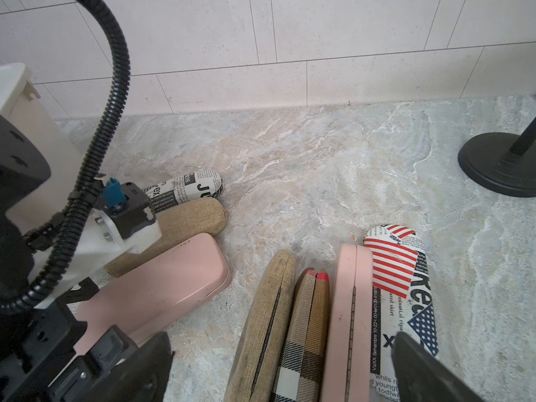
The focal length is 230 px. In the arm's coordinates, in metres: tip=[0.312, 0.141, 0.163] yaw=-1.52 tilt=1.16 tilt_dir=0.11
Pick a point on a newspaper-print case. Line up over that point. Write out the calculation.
Newspaper-print case: pixel (189, 184)
Going straight down, the gripper lands at: (296, 374)
Offset right in the picture ≈ -0.150 m
Offset up in the picture ≈ 0.220 m
Picture right, in the arm's axes = (cos(yaw), sin(yaw)) = (cos(-1.52), sin(-1.52)) = (0.051, -0.999)
Picture up, in the arm's axes = (-sin(yaw), cos(yaw)) = (0.999, 0.051)
Move = offset right × picture right + offset up × picture up = -0.150 × (0.051, -0.999) + 0.220 × (0.999, 0.051) = (0.212, 0.161) m
New position = tip + move = (0.312, 0.141) + (0.212, 0.161) = (0.524, 0.302) m
Distance to move = √(0.212² + 0.161²) = 0.266 m
Already lined up (within 0.02 m)? 0.266 ≥ 0.02, so no
